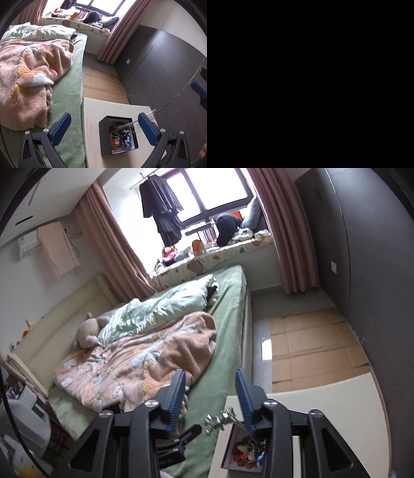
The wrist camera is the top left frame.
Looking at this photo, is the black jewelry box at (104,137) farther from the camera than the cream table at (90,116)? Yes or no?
No
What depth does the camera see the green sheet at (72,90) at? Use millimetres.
294 millimetres
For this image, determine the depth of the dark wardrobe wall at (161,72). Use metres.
0.725 metres
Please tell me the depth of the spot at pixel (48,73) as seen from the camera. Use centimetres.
23.1 centimetres
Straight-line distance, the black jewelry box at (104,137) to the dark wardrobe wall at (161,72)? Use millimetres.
908 millimetres
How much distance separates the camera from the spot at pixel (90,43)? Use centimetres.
138.1 centimetres
